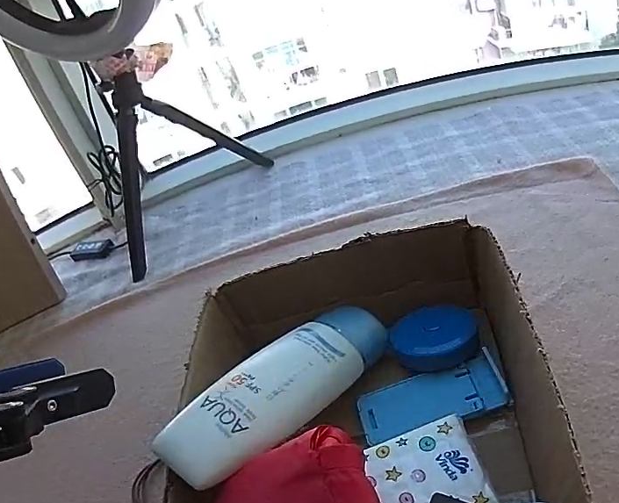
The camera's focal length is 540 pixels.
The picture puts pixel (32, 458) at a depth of 36.3 cm.
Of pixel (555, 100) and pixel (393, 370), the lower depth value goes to pixel (393, 370).
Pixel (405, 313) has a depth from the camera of 30.6 cm.
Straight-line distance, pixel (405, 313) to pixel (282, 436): 11.5 cm.
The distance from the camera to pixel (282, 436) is 22.4 cm.
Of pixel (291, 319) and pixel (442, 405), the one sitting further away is pixel (291, 319).
